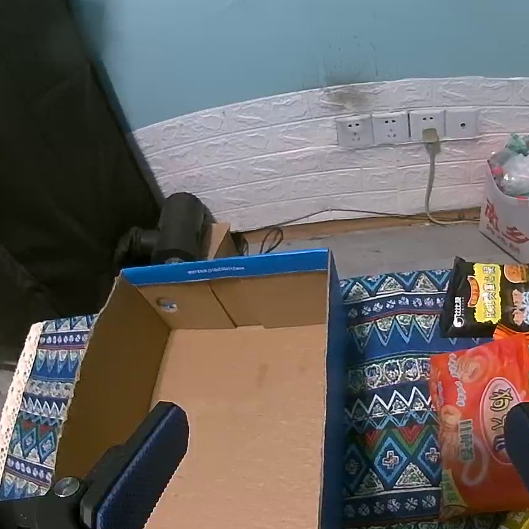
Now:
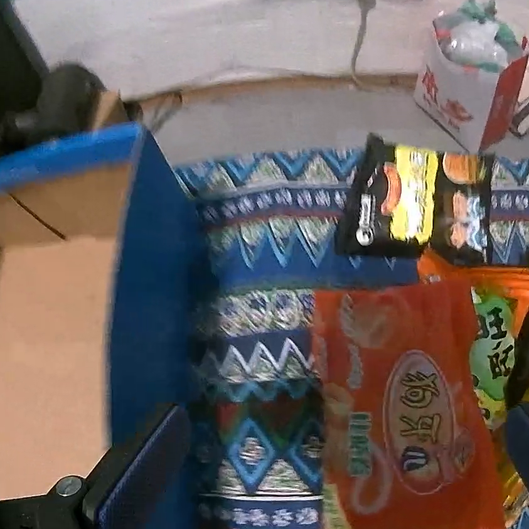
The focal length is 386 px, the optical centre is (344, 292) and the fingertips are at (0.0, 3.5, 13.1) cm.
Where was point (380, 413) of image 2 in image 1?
[478, 418]
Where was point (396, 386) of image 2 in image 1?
[487, 401]
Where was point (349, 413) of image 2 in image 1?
[458, 422]
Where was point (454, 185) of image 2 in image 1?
[512, 284]
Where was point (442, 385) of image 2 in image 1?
[515, 395]
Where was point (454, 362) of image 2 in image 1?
[521, 383]
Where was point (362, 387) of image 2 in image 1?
[465, 405]
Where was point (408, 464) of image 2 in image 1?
[498, 446]
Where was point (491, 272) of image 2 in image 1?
out of view
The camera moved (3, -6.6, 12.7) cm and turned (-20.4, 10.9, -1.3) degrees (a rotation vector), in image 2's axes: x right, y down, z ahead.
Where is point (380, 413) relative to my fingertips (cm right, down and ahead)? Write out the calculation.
In image 1: (478, 418)
Lens distortion: too large to triangulate
Estimated depth ≈ 18.8 cm
Right of the camera ≈ 1.8 cm
Down from the camera ≈ 6.1 cm
From the fingertips = (right, down, depth) - fingertips = (1.8, 6.1, 18.8) - (0.0, 3.5, 13.1) = (1.8, 2.6, 5.7) cm
Between the fingers? no
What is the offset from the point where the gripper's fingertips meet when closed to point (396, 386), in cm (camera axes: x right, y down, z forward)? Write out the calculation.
In image 1: (487, 401)
Lens distortion: too large to triangulate
Estimated depth ≈ 18.9 cm
Right of the camera ≈ 2.7 cm
Down from the camera ≈ 4.7 cm
From the fingertips = (right, down, depth) - fingertips = (2.7, 4.7, 18.9) - (0.0, 3.5, 13.1) = (2.7, 1.2, 5.8) cm
Between the fingers? no
